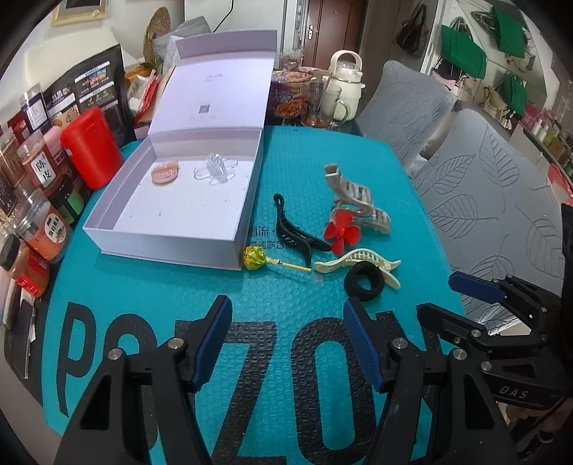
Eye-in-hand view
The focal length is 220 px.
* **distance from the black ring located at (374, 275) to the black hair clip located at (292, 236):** 4.2 inches
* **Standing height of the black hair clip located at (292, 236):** 0.8 inches
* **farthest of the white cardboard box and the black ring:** the white cardboard box
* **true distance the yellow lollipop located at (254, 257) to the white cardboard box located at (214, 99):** 11.8 inches
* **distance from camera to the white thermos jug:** 15.5 inches
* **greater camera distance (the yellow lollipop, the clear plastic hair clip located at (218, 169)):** the clear plastic hair clip
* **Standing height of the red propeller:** 1.3 inches
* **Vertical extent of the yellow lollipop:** 0.9 inches
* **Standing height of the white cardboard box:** 6.1 inches
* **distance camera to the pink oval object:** 12.3 inches
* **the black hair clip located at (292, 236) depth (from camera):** 10.1 inches
